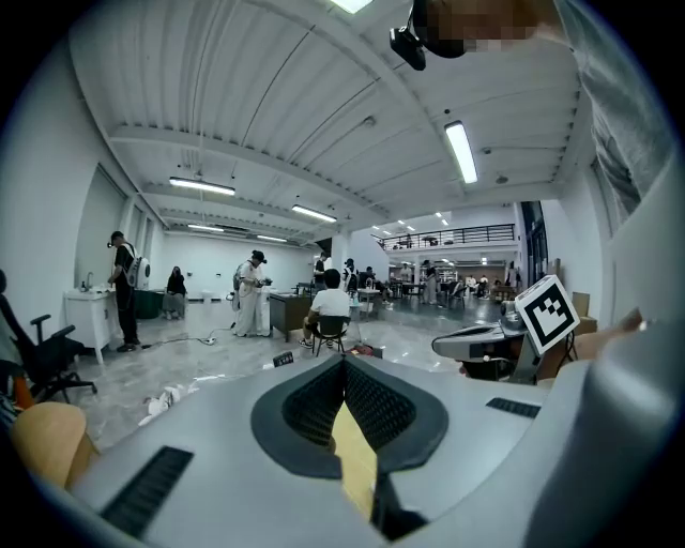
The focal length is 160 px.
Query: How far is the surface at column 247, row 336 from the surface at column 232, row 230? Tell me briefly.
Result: ~4.0 m
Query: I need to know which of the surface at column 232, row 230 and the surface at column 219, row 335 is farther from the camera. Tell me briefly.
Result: I think the surface at column 232, row 230.
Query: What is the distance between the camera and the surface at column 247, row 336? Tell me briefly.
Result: It's about 2.6 m away.
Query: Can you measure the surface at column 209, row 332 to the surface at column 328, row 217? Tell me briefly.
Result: Estimated: 3.5 m.
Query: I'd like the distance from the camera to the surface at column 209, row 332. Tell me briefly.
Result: Close to 2.4 m.
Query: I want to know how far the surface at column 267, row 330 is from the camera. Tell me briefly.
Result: Roughly 2.8 m.
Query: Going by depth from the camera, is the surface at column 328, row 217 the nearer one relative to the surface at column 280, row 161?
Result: no
